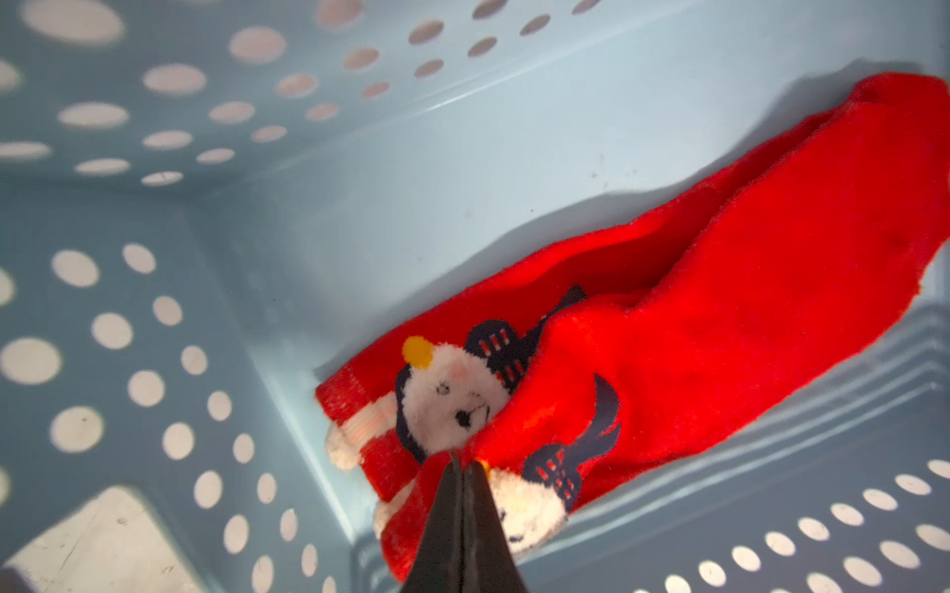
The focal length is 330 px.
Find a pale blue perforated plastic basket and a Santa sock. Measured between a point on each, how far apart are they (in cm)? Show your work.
Pale blue perforated plastic basket: at (344, 153), depth ≈ 11.1 cm
Santa sock: at (753, 280), depth ≈ 11.6 cm
Offset in the image plane ≈ 14.7 cm
Depth offset = 11.6 - 11.1 = 0.5 cm
Distance = sqrt(offset in the image plane^2 + depth offset^2) = sqrt(14.7^2 + 0.5^2) = 14.7 cm
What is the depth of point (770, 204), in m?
0.115
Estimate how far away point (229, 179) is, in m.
0.108
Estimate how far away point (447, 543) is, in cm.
6.5
